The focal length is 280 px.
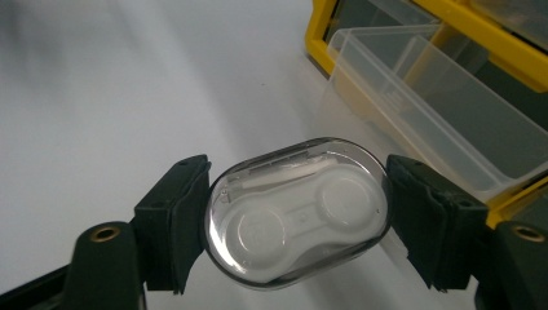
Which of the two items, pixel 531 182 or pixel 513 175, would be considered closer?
pixel 513 175

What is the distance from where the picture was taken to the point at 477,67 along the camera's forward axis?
199 mm

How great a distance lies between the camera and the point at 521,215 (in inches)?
7.69

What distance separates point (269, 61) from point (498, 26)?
201 millimetres

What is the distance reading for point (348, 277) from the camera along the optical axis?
173mm

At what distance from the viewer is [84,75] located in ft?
0.776

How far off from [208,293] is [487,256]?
0.431 ft

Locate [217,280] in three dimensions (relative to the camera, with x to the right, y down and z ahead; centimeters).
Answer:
(-3.0, 6.9, 15.5)

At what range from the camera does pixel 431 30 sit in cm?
20.4

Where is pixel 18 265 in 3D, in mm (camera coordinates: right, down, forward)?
(-128, 55, 141)

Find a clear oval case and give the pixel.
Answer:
(297, 209)

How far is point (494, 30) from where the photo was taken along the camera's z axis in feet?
0.594

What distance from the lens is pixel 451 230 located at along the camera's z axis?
65mm

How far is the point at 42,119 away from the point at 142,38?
0.136 metres

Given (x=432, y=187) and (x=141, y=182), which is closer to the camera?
(x=432, y=187)

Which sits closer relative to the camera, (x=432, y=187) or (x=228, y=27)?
(x=432, y=187)

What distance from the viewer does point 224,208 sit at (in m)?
0.074

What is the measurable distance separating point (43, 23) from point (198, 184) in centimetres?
30.2
